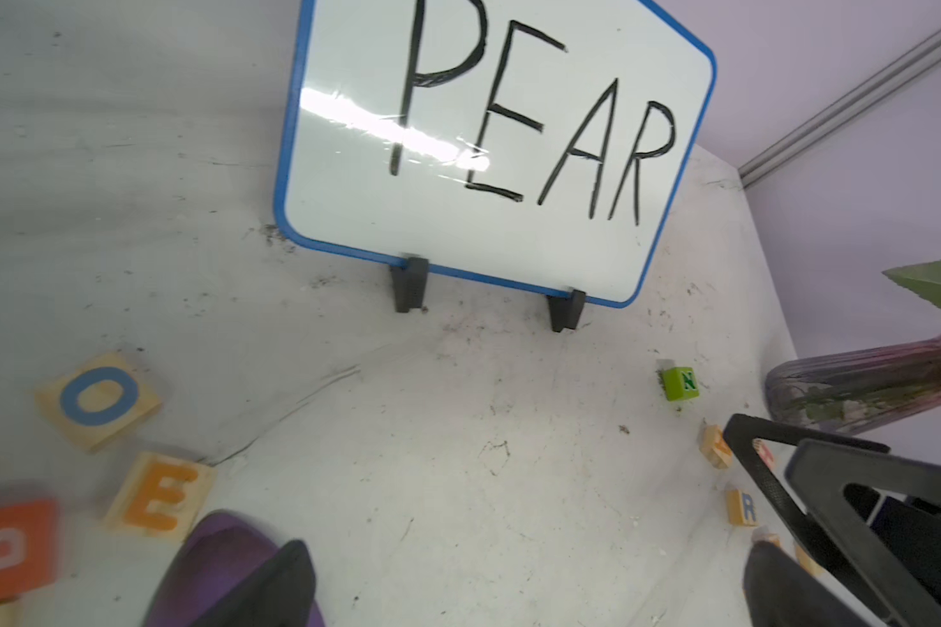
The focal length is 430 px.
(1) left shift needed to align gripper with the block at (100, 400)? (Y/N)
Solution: Y
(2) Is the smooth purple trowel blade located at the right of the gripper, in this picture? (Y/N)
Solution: N
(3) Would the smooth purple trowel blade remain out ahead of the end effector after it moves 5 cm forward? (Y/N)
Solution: Y
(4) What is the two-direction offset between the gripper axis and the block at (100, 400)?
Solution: 18.6 cm to the left / 2.3 cm down
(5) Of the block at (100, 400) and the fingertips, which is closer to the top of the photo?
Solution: the block at (100, 400)
